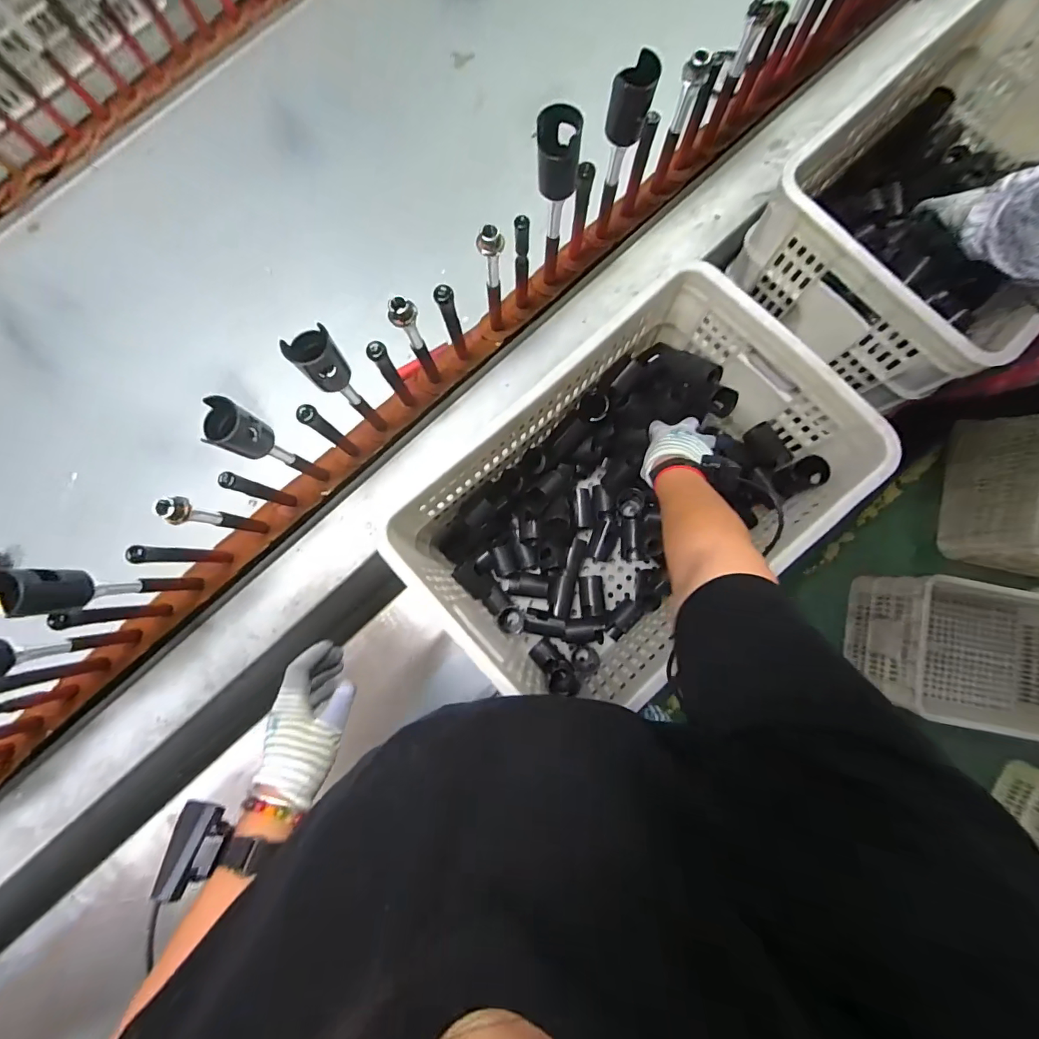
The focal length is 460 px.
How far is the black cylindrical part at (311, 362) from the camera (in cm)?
43.3
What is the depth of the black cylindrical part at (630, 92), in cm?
46.2
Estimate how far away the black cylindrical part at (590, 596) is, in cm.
76.2
